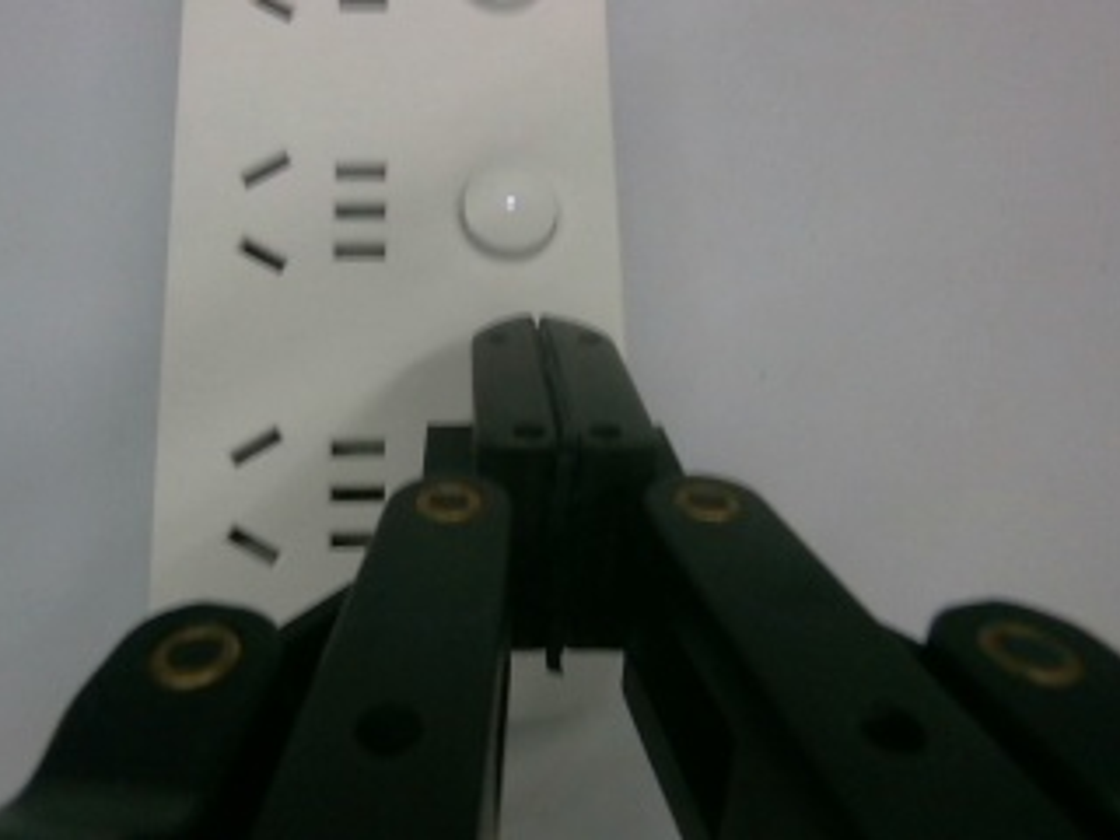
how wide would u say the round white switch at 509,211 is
1.5 cm

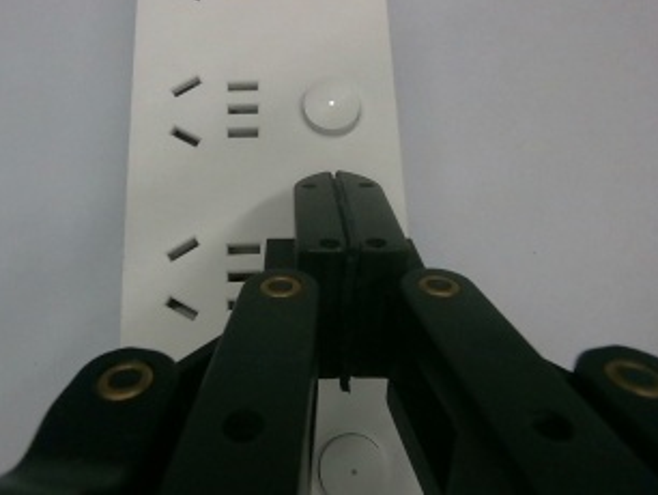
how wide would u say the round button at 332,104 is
1.5 cm

